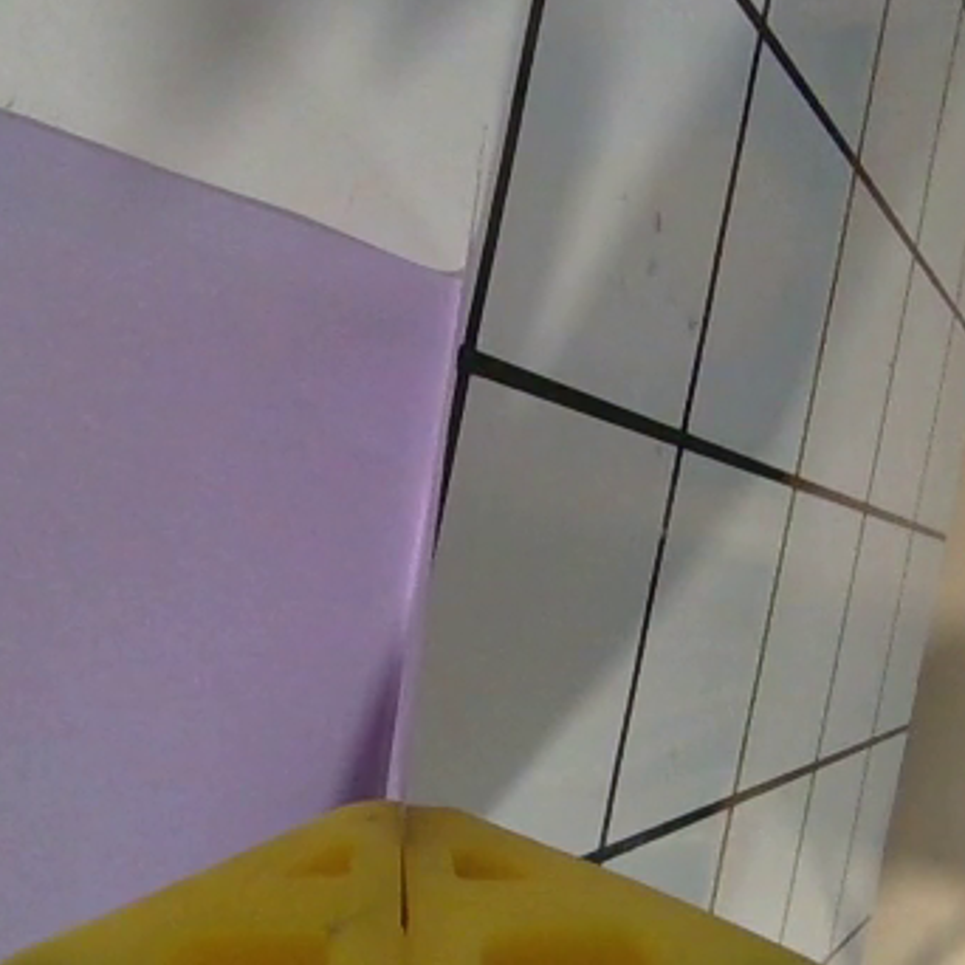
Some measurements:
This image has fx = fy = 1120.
<question>would 8 cm of forward travel leave the gripper short of the paper located at (122, 560)
(yes/no)</question>
<answer>No.</answer>
<question>Horizontal and vertical move so the jaws point at the paper located at (122, 560)?</question>
<answer>Left by 3.1 cm, up by 0.3 cm.</answer>
